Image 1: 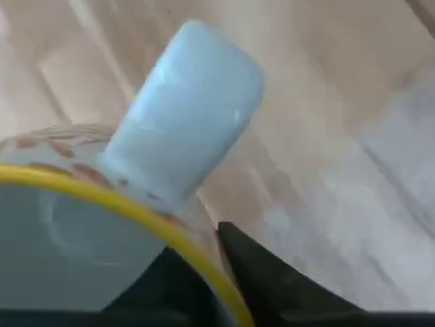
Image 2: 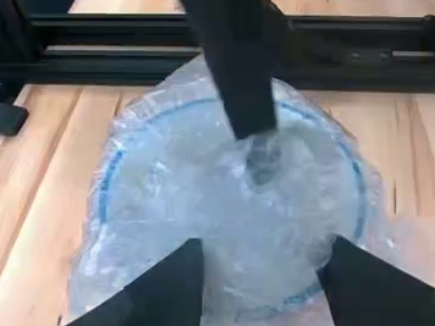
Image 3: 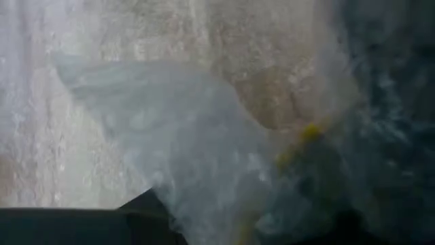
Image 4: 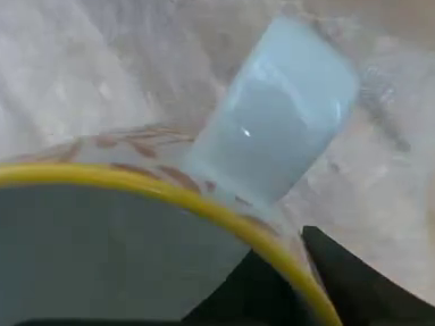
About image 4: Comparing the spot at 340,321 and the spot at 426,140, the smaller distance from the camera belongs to the spot at 340,321.
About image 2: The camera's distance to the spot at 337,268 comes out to 0.093 meters.
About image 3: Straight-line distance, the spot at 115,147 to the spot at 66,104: 0.048 meters.
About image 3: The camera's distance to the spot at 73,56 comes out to 0.162 meters.
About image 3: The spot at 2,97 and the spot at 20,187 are 0.068 meters apart.
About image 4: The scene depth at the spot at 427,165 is 0.207 meters.
